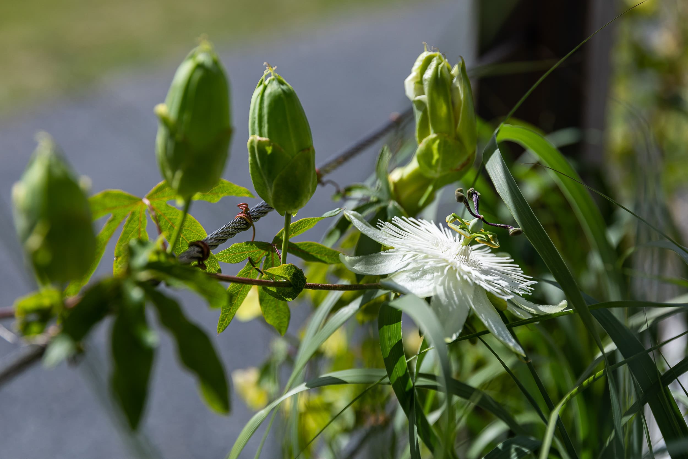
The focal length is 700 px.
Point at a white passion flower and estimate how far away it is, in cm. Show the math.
Location: (446, 273)
Opposite edges: (345, 213), (560, 310)
Apparent span = √((560 − 345)² + (310 − 213)²) = 236 px
Real span ≈ 8.3 cm
Depth = focal length × real span / apparent span = 700 × 8.3 / 236 = 24.6 cm
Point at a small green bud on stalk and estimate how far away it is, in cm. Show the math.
Location: (194, 124)
Opposite edges: (186, 198), (204, 40)
Apparent span = √((204 − 186)² + (198 − 40)²) = 159 px
Real span ≈ 4.3 cm
Depth = focal length × real span / apparent span = 700 × 4.3 / 159 = 18.9 cm
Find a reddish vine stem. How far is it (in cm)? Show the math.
Location: (307, 285)
Opposite edges: (208, 274), (387, 289)
Apparent span = √((387 − 208)² + (289 − 274)²) = 180 px
Real span ≈ 5.9 cm
Depth = focal length × real span / apparent span = 700 × 5.9 / 180 = 22.9 cm
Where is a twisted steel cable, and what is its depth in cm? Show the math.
Location: (265, 208)
Opposite edges: (180, 261), (411, 111)
Apparent span = √((411 − 180)² + (261 − 111)²) = 275 px
Real span ≈ 9.9 cm
Depth = focal length × real span / apparent span = 700 × 9.9 / 275 = 25.2 cm
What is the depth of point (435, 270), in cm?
24.5
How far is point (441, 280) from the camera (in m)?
0.241
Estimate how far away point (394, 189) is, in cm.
30.2
